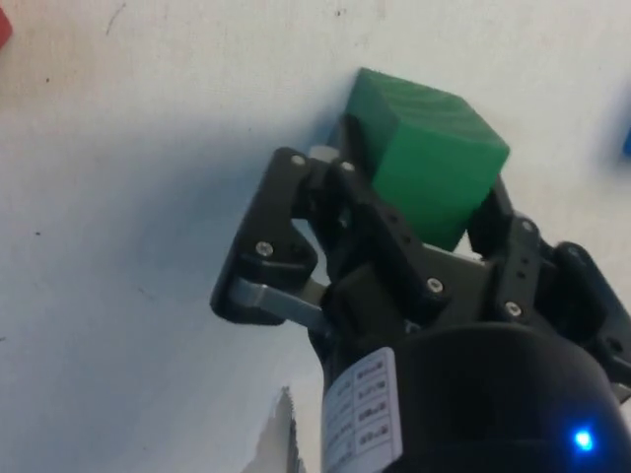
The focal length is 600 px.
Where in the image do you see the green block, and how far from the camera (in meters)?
(424,168), 0.200 meters

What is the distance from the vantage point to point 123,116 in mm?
237

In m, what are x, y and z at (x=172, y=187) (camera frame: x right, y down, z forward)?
(-0.063, -0.026, 0.259)

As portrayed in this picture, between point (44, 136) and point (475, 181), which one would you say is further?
point (44, 136)

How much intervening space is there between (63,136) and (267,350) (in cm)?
15.5

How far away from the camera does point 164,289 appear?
11.46 inches

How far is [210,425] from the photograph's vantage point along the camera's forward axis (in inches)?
14.12

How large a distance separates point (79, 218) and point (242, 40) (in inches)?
4.08

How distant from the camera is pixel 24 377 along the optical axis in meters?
0.307

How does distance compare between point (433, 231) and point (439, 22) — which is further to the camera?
point (439, 22)

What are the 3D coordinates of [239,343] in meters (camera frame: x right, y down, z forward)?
(-0.042, 0.052, 0.323)

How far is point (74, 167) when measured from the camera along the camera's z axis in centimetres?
24.5

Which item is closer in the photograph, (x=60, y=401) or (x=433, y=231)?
(x=433, y=231)

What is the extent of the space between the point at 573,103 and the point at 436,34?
7.9cm

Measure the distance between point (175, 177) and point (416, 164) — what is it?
0.110m

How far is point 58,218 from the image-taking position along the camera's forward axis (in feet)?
0.844

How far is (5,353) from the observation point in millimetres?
295

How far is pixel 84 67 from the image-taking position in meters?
0.223
